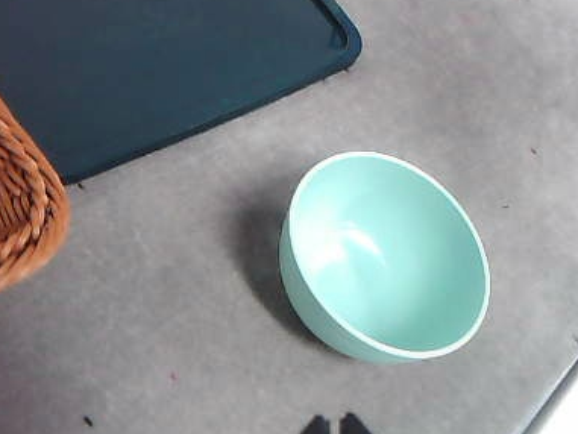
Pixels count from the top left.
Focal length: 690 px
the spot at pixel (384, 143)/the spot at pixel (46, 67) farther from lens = spot at pixel (384, 143)
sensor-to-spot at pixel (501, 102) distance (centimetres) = 55.6
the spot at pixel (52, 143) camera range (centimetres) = 36.9
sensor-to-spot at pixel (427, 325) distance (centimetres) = 38.1
